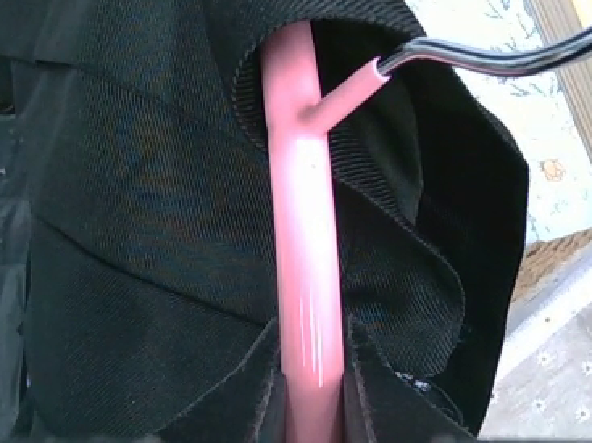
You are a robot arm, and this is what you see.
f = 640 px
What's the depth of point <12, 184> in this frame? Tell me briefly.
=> 17.9 inches from the camera.
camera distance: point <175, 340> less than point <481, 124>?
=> No.
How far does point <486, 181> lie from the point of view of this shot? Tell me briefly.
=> Maybe 6.2 inches.
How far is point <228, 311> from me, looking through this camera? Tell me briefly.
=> Looks like 6.8 inches.
